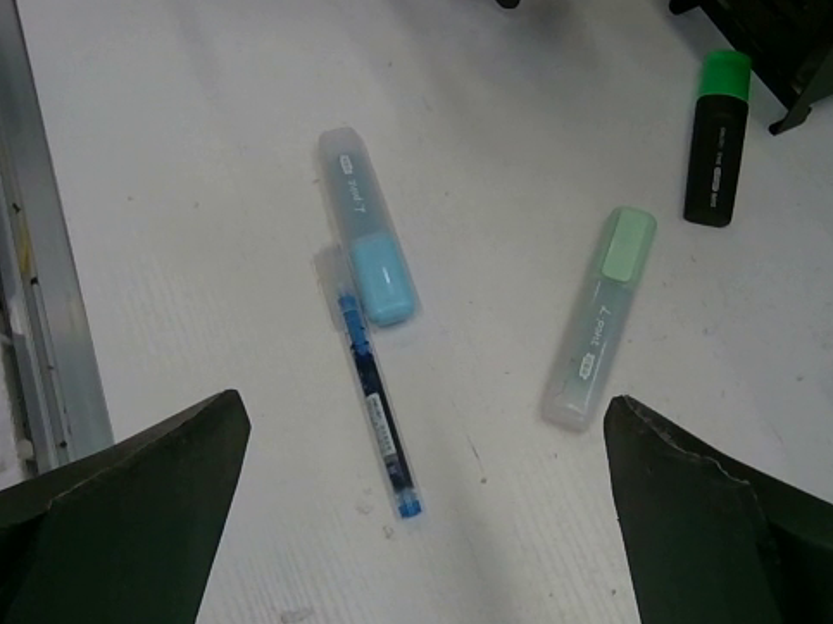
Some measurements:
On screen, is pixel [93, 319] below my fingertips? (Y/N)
N.
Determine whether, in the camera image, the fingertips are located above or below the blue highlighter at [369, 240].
The fingertips appear below the blue highlighter at [369, 240] in the camera image.
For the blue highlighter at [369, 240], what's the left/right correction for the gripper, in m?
Best guess: 0.036 metres left.
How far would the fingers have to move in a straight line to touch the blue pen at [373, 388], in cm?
The fingertips are 17.1 centimetres from the blue pen at [373, 388].
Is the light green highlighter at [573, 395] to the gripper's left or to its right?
Looks like right.
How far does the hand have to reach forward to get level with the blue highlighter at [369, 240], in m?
0.167 metres along the approach axis.
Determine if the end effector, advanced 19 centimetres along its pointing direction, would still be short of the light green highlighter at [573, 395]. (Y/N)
N
